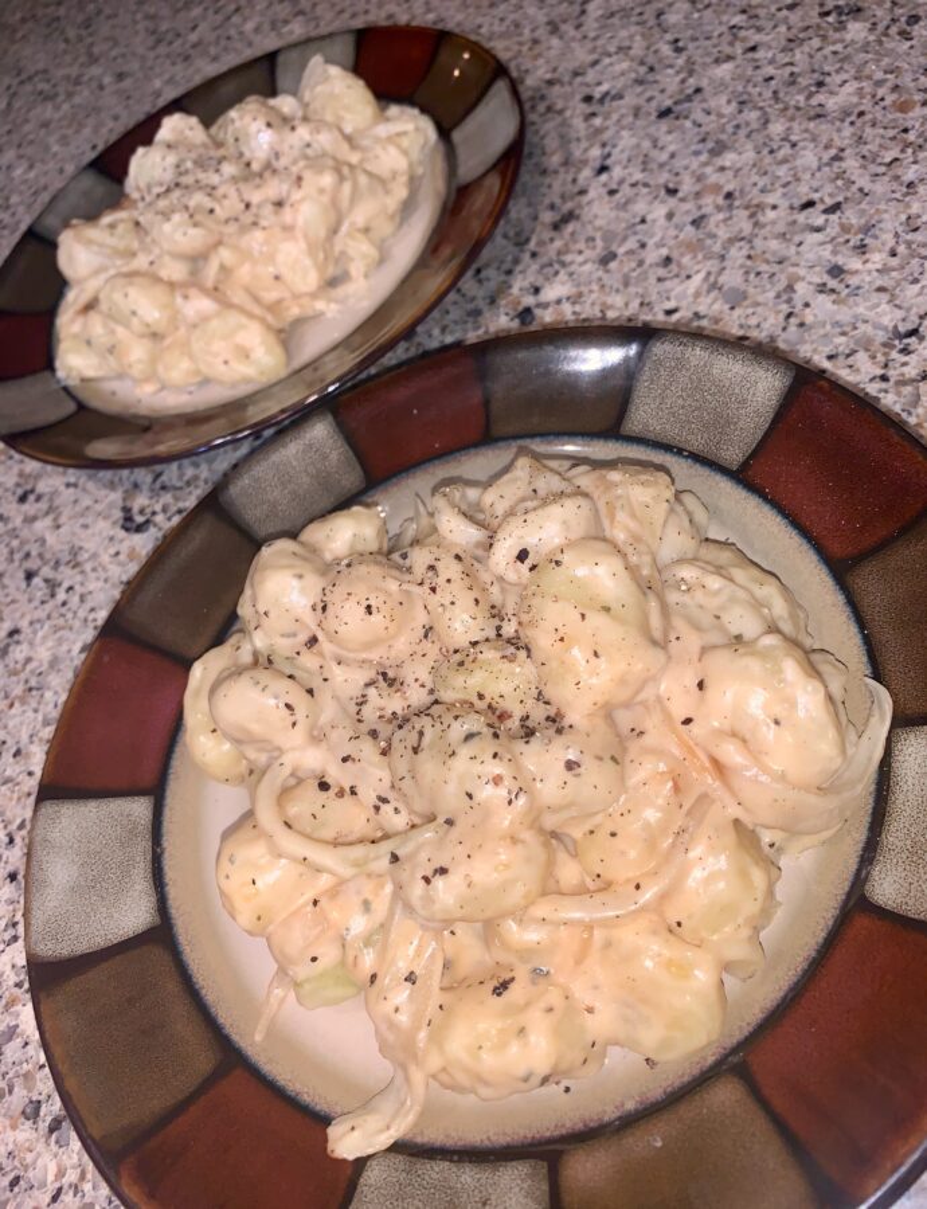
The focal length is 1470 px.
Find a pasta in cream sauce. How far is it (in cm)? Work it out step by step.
Pixel: (517, 777)
Endpoints: (270, 943), (786, 594)
Size in the image = √((786 - 270)² + (943 - 594)²) = 623 px
Physical size ≈ 16.0 cm
Depth = focal length · physical size / size in the image = 1470 · 16.0 / 623 = 37.8 cm
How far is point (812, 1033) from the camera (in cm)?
35.0
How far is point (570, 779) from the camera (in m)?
0.36
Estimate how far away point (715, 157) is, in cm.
52.2
